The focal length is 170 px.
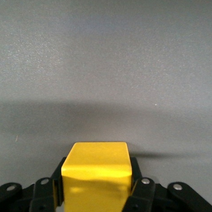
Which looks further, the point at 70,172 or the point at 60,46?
the point at 60,46

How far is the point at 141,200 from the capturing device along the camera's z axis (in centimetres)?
9.0

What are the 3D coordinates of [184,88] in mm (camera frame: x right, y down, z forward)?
(73, -16, 161)

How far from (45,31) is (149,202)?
15.6 centimetres

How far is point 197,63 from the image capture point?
0.518 feet

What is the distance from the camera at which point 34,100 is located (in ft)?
0.543

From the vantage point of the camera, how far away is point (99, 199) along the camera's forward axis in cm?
12.2

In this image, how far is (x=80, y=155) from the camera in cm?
13.8

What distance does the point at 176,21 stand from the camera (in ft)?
0.505

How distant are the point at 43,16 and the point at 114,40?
6.8 cm

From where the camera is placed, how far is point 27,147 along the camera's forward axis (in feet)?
0.563

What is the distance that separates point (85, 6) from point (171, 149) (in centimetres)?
15.5

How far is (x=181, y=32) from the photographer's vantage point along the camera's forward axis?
0.508 feet

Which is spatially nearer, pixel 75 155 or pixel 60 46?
pixel 75 155

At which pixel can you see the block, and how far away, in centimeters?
(95,163), 12.5 centimeters

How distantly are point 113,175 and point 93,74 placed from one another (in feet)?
0.292

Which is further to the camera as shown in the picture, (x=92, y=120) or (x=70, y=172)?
(x=92, y=120)

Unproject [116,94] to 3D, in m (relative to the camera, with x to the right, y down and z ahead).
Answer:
(0.010, -0.010, 0.163)
